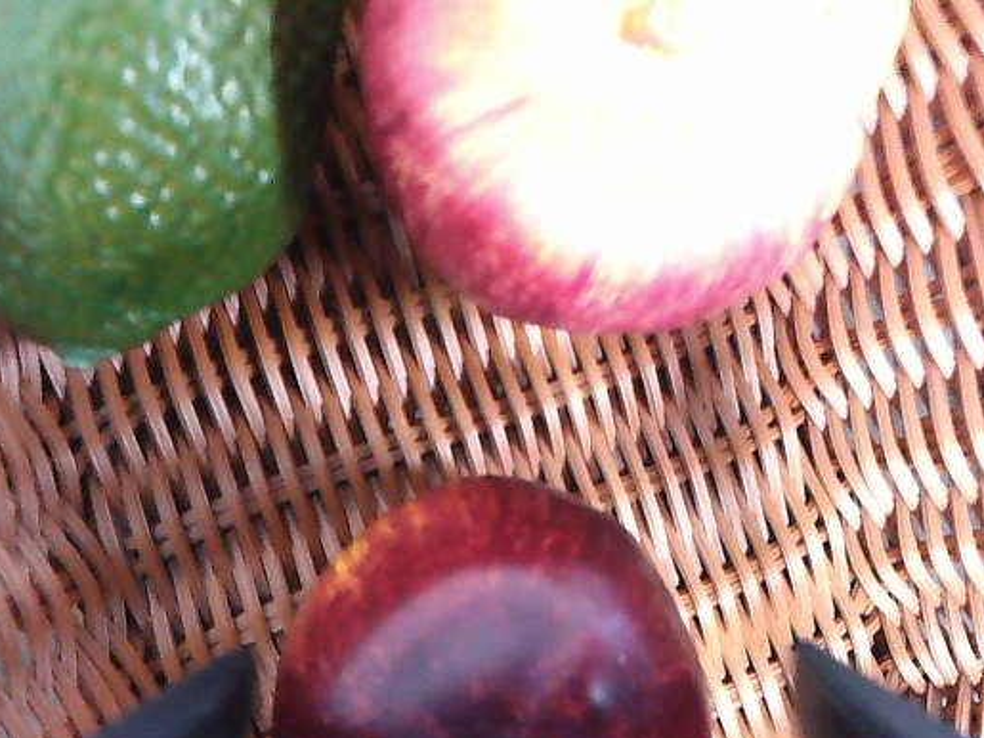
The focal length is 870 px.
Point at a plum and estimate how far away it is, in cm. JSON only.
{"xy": [495, 706], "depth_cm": 9.9}
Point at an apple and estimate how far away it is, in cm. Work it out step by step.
Pixel: (625, 155)
Edge pixels: (381, 166), (855, 166)
Size in pixels = 855 − 381 = 474 px
Actual size ≈ 5.8 cm
Depth = focal length × actual size ÷ size in pixels = 870 × 5.8 ÷ 474 = 10.6 cm
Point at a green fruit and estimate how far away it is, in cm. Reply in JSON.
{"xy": [92, 161], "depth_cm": 10.5}
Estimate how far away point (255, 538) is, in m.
0.154
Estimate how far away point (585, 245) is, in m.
0.102
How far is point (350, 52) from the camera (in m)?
0.141
